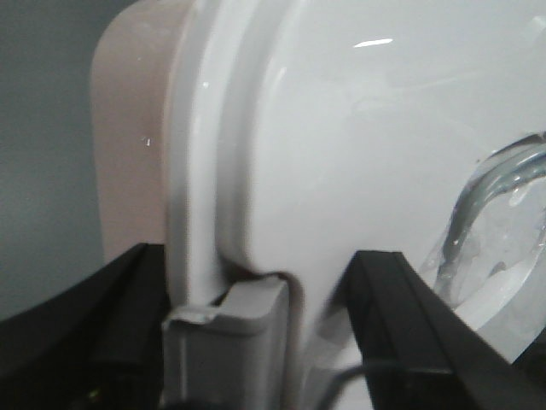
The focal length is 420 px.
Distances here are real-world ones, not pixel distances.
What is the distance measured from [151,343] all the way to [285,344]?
0.126 ft

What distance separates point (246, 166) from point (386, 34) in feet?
0.139

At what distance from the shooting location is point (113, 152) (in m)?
0.130

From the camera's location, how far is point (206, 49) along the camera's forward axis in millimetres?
83

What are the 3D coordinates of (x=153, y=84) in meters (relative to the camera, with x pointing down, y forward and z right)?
(-0.024, 0.098, -0.026)

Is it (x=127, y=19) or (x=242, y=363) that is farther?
(x=127, y=19)

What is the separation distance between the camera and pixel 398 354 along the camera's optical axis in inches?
2.88

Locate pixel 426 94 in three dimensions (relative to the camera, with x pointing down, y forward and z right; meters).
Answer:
(-0.023, 0.107, 0.041)

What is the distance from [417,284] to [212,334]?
0.047m

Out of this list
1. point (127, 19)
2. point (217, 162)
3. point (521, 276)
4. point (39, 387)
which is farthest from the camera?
point (521, 276)

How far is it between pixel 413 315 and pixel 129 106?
0.283 feet

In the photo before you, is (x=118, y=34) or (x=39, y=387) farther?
(x=118, y=34)

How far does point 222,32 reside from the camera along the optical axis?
0.082m

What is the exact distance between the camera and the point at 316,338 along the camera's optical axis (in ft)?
0.371

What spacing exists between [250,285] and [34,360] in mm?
46

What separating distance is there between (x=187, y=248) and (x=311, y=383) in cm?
5.9

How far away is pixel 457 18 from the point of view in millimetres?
103

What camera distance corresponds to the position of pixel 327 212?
0.331 feet

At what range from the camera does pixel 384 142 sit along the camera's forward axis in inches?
4.11

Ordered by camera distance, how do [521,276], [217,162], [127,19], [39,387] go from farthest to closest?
[521,276] → [127,19] → [217,162] → [39,387]

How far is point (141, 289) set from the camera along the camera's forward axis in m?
0.093

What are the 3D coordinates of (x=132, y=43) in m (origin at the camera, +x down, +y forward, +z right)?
(-0.037, 0.109, -0.034)
